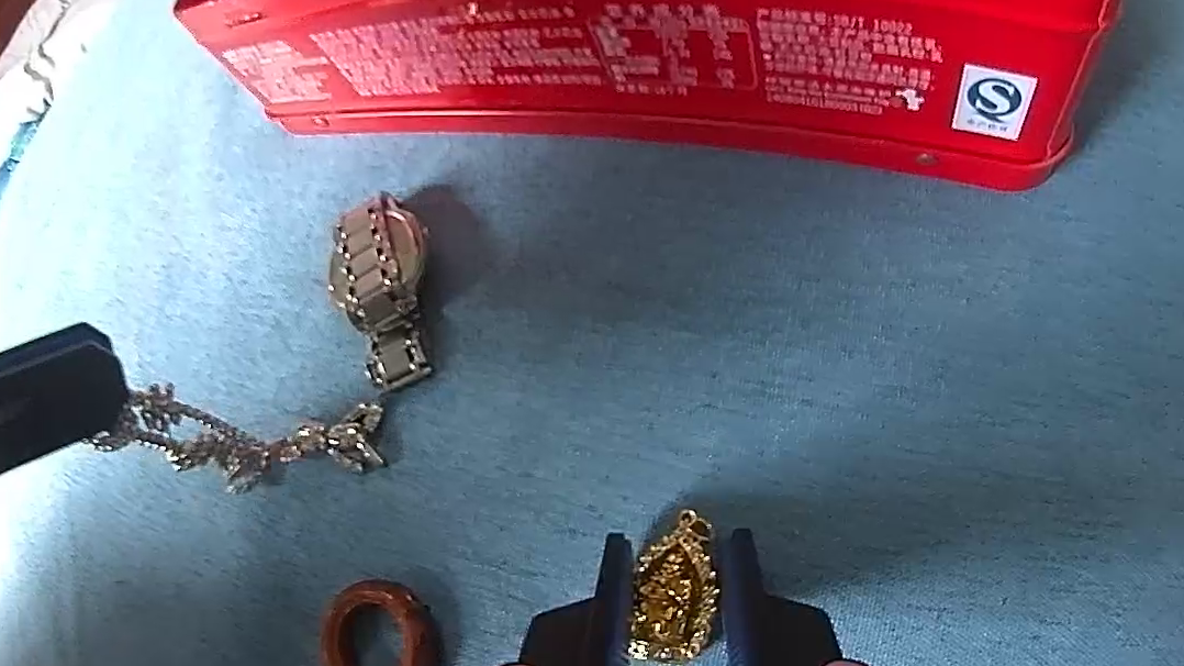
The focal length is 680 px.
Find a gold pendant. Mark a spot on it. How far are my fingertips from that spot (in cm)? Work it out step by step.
Where the fingertips would meet: pixel (680, 567), depth ≈ 12.9 cm
Gold pendant: pixel (671, 599), depth ≈ 12.1 cm
Ahead = object depth − fingertip depth = 12.1 − 12.9 = -0.8 cm
Right of the fingertips ≈ -0.2 cm
Down from the fingertips ≈ 0.4 cm
Total distance = √(ahead² + right² + down²) = √((-0.8)² + (-0.2)² + 0.4²) = 0.9 cm
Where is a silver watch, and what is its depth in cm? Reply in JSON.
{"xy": [380, 280], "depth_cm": 14.9}
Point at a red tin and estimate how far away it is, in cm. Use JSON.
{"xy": [677, 71], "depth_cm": 13.4}
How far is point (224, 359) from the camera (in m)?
0.17
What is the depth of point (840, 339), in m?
0.14
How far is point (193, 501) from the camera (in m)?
0.15
